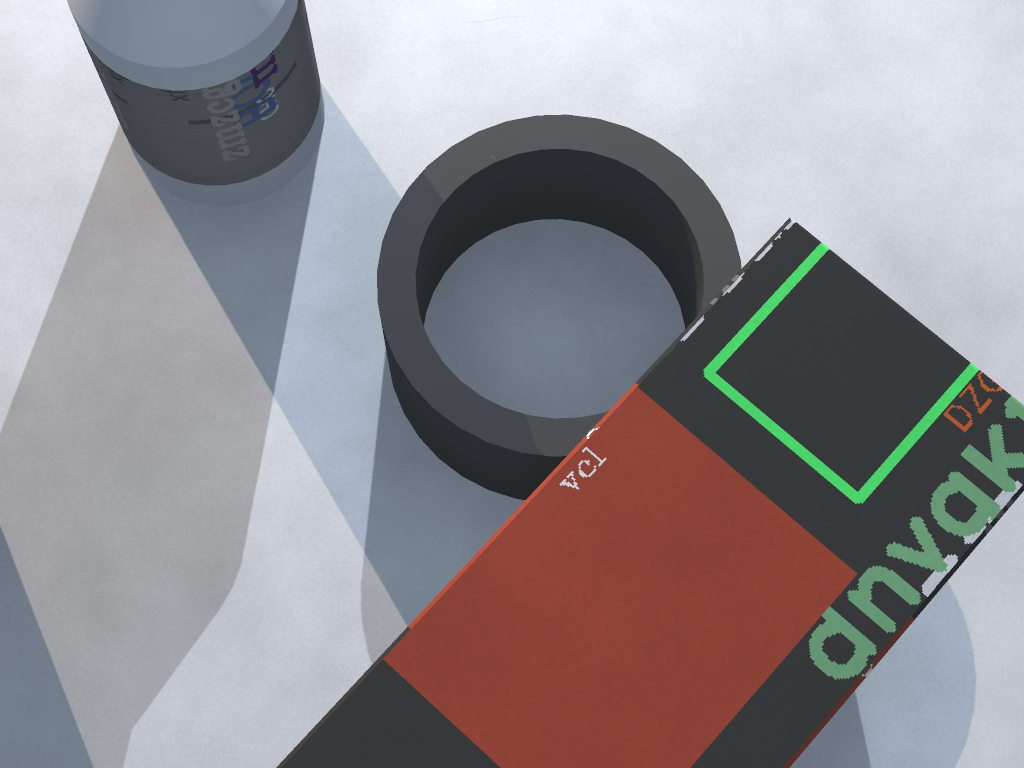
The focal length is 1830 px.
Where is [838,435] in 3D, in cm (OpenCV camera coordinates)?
(5.5, 0.9, 30.5)

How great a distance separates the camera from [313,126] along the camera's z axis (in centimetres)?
53.3

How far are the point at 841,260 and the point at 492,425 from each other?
16.8cm

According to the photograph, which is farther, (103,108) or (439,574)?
(103,108)

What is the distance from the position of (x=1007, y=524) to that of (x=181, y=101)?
253mm

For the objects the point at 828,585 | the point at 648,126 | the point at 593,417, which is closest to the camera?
the point at 828,585

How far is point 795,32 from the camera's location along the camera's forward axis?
0.558 meters

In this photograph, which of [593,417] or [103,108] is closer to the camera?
[593,417]

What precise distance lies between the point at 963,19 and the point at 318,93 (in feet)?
0.651

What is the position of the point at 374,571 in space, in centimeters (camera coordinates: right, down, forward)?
(-3.8, 5.2, 50.5)

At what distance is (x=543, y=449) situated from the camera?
467 millimetres

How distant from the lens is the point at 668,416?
0.306 metres

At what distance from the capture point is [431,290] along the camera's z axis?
526 mm

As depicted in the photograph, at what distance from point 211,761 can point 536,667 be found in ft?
0.723

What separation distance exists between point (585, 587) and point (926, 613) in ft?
0.760

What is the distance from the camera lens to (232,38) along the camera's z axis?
0.456 m

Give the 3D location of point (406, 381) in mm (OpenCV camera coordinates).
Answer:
(-28, -1, 477)

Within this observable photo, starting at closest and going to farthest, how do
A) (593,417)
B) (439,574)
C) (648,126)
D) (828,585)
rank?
(828,585) → (593,417) → (439,574) → (648,126)

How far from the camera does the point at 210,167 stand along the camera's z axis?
0.513 meters

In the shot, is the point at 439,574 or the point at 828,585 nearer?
the point at 828,585

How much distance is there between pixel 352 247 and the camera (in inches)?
21.06

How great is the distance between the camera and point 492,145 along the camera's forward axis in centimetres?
49.3
